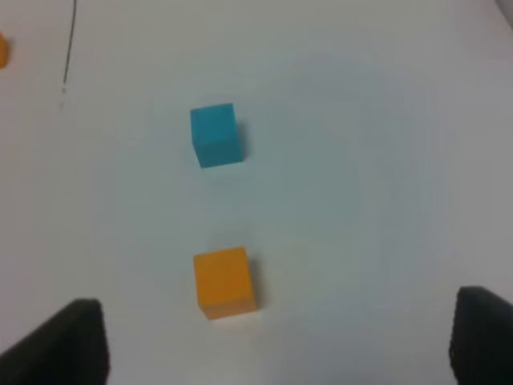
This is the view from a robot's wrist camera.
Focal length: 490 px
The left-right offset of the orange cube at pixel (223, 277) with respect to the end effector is 0.020 m left.
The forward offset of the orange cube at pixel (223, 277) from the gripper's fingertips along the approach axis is 0.177 m.
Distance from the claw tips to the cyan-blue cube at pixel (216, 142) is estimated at 0.272 m.
